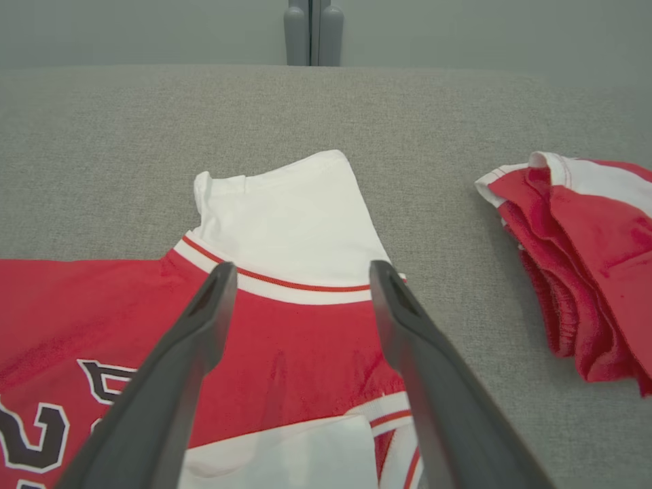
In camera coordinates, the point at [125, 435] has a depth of 0.054 m.
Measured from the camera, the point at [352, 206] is 0.251 m away.
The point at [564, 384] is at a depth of 0.220 m.
